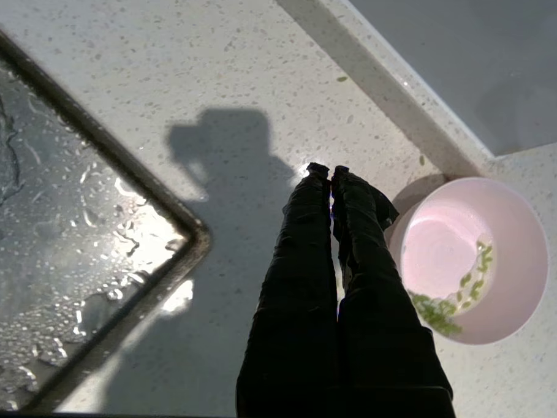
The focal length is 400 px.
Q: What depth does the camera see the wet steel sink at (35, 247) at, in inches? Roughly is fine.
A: Approximately 17in.
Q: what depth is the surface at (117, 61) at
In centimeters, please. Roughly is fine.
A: Approximately 29cm.
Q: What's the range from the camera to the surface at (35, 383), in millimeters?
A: Approximately 449mm.
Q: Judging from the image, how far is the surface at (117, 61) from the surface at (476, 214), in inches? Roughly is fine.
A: Approximately 12in.
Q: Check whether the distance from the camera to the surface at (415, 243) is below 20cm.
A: No.
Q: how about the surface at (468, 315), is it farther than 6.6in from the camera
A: Yes.
